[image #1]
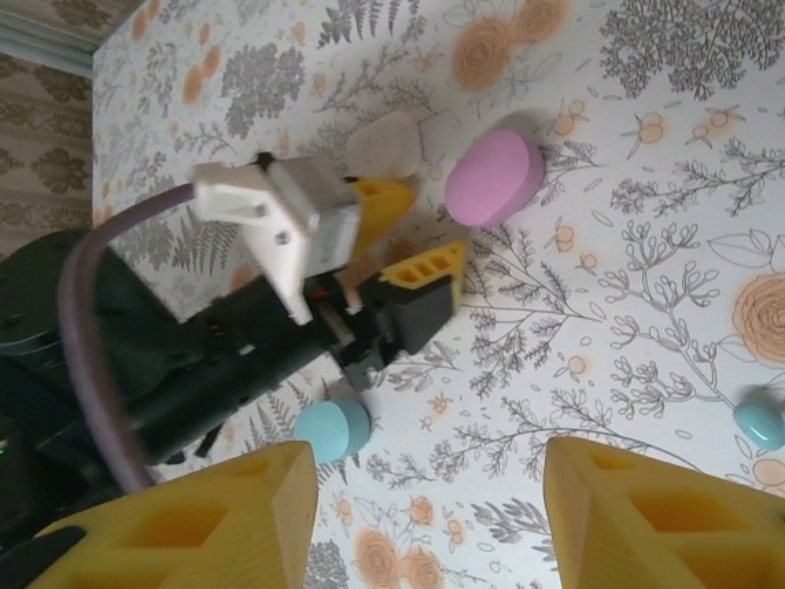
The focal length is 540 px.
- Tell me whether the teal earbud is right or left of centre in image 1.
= right
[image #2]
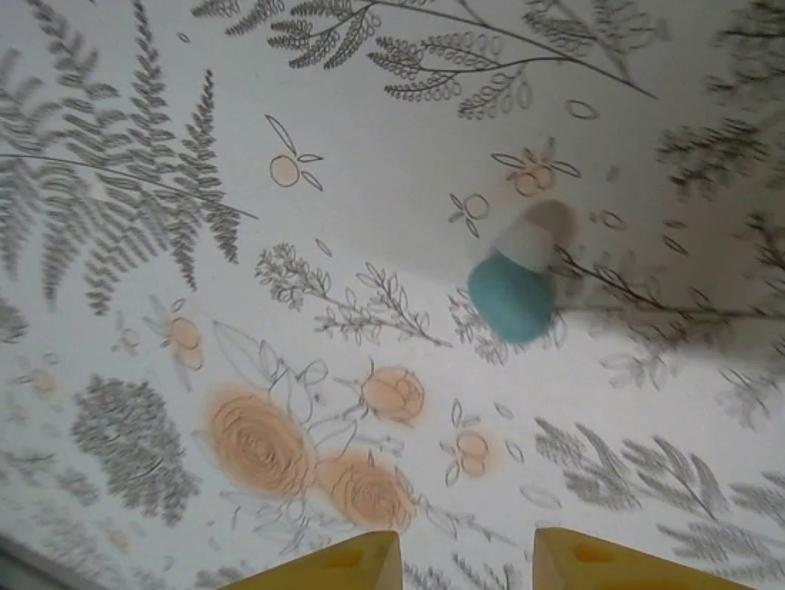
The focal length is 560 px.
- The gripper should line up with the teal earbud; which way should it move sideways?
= right
